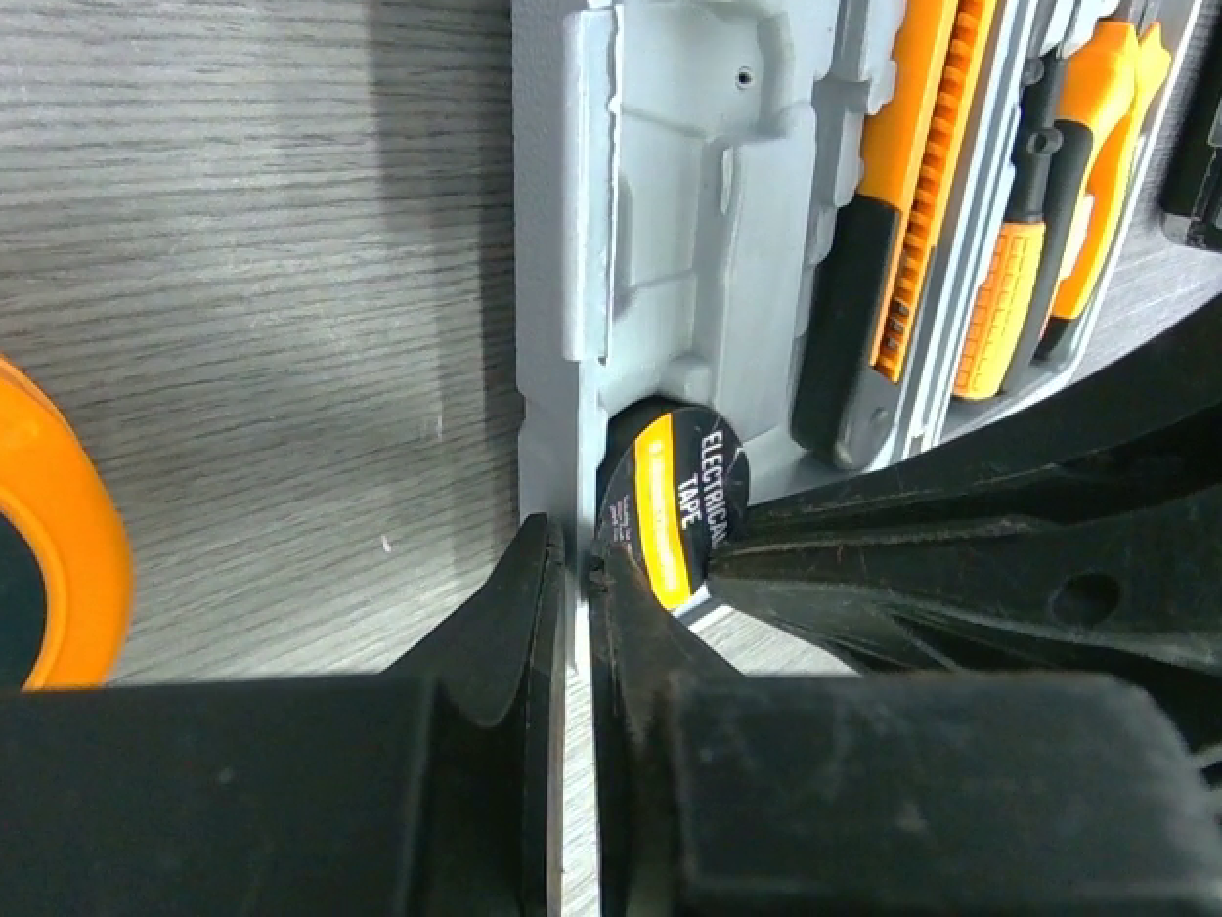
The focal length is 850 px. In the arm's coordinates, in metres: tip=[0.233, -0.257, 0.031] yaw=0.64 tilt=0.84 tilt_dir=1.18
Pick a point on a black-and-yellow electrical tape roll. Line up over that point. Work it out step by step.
Black-and-yellow electrical tape roll: at (669, 507)
Where the gripper would land: (503, 507)
Error right in the picture ≈ 0.024 m
Error up in the picture ≈ 0.000 m
Picture right, in the arm's axes = (cos(yaw), sin(yaw)) = (cos(0.64), sin(0.64)) = (0.802, 0.597)
Picture up, in the arm's axes = (-sin(yaw), cos(yaw)) = (-0.597, 0.802)
Move = error right × picture right + error up × picture up = 0.024 × (0.802, 0.597) + 0.000 × (-0.597, 0.802) = (0.019, 0.014) m
Target = tip + move = (0.233, -0.257) + (0.019, 0.014) = (0.252, -0.243) m
Distance to move = √(0.019² + 0.014²) = 0.024 m
Lined up to begin with (within 0.02 m)? 0.024 ≥ 0.02, so no
